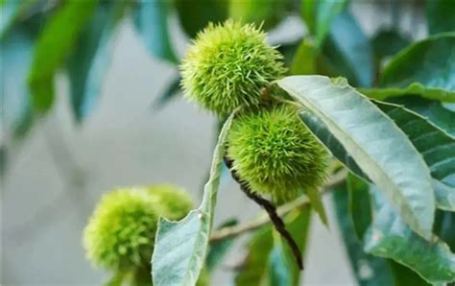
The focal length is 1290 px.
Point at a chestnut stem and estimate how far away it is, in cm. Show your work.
Pixel: (269, 211)
Edges: (225, 155), (302, 269)
Apparent size = √((302 - 225)² + (269 - 155)²) = 138 px
True size ≈ 8.0 cm
Distance from the camera = focal length · true size / apparent size = 1290 · 8.0 / 138 = 74.8 cm
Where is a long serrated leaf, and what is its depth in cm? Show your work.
Pixel: (371, 143)
Edges: (308, 76), (433, 218)
Apparent size = √((433 - 308)² + (218 - 76)²) = 189 px
True size ≈ 9.6 cm
Distance from the camera = focal length · true size / apparent size = 1290 · 9.6 / 189 = 65.5 cm
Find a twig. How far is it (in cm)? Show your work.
Pixel: (266, 218)
Edges: (210, 241), (344, 178)
Apparent size = √((344 - 210)² + (241 - 178)²) = 148 px
True size ≈ 10.3 cm
Distance from the camera = focal length · true size / apparent size = 1290 · 10.3 / 148 = 89.8 cm
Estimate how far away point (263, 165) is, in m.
0.72
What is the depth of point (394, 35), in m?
1.17
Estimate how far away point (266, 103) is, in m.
0.73
